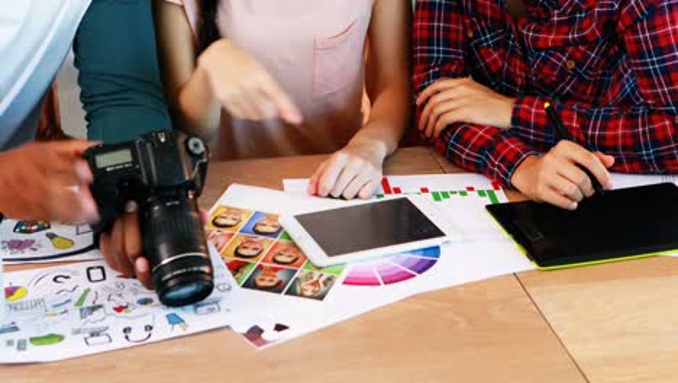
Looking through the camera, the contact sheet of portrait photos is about 1.38m away.
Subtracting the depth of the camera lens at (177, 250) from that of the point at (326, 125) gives 0.60m.
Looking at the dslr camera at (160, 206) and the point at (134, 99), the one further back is the point at (134, 99).
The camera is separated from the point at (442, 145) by 1.65m.
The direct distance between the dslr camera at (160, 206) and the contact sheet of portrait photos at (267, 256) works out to 0.16m.
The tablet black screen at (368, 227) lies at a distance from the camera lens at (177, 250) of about 0.26m.
